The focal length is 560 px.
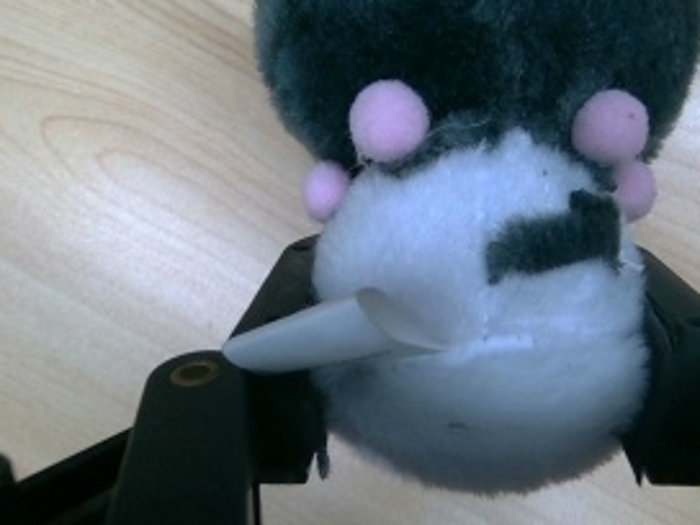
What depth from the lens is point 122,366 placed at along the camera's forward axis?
0.195 metres

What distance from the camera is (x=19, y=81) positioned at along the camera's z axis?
0.633 ft

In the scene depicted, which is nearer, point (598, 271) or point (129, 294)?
point (598, 271)

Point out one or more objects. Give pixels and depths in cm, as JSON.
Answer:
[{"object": "plush toy", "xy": [477, 207], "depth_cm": 5.6}]

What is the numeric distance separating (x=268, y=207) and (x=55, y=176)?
7.1cm

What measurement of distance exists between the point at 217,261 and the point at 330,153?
122 mm

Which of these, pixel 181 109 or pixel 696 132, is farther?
pixel 181 109

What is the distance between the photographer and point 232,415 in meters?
0.064

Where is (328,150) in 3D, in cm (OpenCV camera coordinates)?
(-0.3, -1.4, 7.3)

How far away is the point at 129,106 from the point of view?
18.8cm

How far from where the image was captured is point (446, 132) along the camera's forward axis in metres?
0.059

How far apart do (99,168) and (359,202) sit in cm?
15.3

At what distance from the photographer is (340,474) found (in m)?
0.187

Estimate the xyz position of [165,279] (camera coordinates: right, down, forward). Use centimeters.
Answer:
(-5.9, 0.5, 19.1)

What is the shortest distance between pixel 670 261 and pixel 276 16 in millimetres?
151

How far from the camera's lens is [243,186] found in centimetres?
18.5

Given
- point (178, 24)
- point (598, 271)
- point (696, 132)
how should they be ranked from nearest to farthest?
point (598, 271) → point (696, 132) → point (178, 24)

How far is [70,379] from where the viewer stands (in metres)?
0.198
